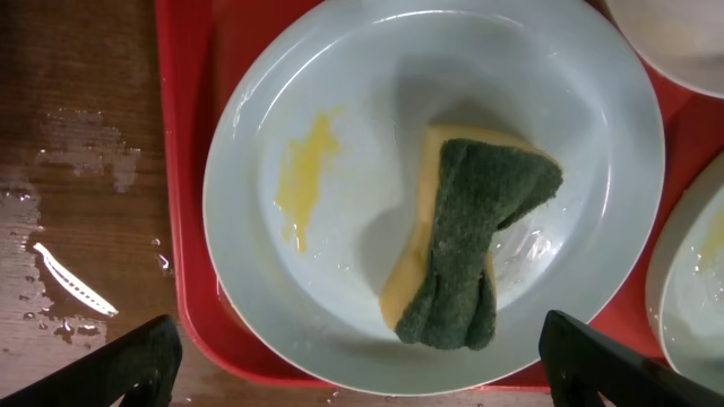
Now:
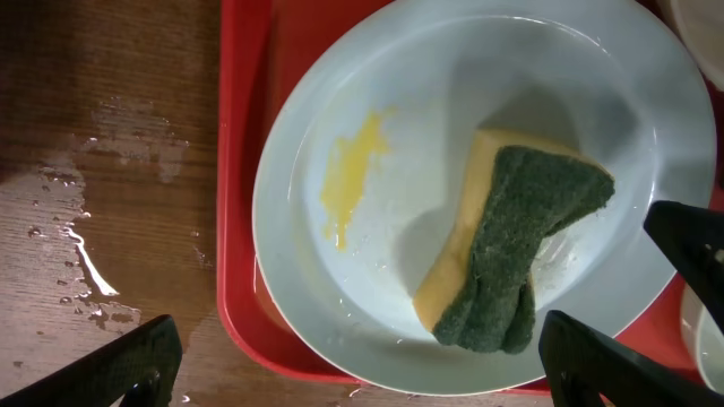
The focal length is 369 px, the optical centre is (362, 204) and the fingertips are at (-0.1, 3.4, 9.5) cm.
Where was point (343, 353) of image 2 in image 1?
[310, 356]
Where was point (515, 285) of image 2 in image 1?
[470, 279]
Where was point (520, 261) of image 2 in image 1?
[473, 255]
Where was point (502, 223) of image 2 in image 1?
[453, 217]
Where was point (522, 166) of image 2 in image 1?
[466, 159]
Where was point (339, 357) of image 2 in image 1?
[307, 361]
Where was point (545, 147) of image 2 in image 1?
[490, 139]
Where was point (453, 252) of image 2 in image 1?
[413, 250]
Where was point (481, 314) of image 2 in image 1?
[441, 311]
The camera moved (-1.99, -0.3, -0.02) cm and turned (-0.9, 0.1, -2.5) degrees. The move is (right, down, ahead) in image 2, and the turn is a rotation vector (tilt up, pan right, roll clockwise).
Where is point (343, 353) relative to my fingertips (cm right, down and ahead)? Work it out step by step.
In image 1: (310, 356)
Lens distortion: small
Without the rotation = (310, 356) rotated by (0.9, -0.1, 2.5) degrees = (303, 347)
Shift in x = 303 - 343 = -40 px
Pixels from centre = 303 - 362 = -59 px
Depth = (focal length * move right - pixels from centre * move ahead) / shift = (369 * (-1.99) - (-59) * (-0.02)) / (-40) = (-734.31 - 1.18) / (-40) = -735.49 / (-40) = 18.4 cm
Right of the camera = (x - centre x) * depth / focal length = (343 - 362) * 18.4 / 369 = -0.9 cm
Down from the camera = (y - centre y) * depth / focal length = (353 - 204) * 18.4 / 369 = 7.4 cm
Offset = (right, down, depth) - fingertips = (-0.9, 7.4, 18.4) - (-0.1, 3.4, 9.5) = (-0.8, 4.0, 8.9) cm
Between the fingers? no
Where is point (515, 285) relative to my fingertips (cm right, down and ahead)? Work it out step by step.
In image 1: (470, 279)
Lens distortion: small
Without the rotation = (470, 279) rotated by (0.9, -0.1, 2.5) degrees = (466, 278)
Shift in x = 466 - 515 = -49 px
Pixels from centre = 466 - 362 = 104 px
Depth = (focal length * move right - pixels from centre * move ahead) / shift = (369 * (-1.99) - 104 * (-0.02)) / (-49) = (-734.31 - (-2.08)) / (-49) = -732.23 / (-49) = 14.9 cm
Right of the camera = (x - centre x) * depth / focal length = (515 - 362) * 14.9 / 369 = 6.2 cm
Down from the camera = (y - centre y) * depth / focal length = (285 - 204) * 14.9 / 369 = 3.3 cm
Offset = (right, down, depth) - fingertips = (6.2, 3.3, 14.9) - (-0.1, 3.4, 9.5) = (6.3, -0.1, 5.4) cm
Between the fingers? no
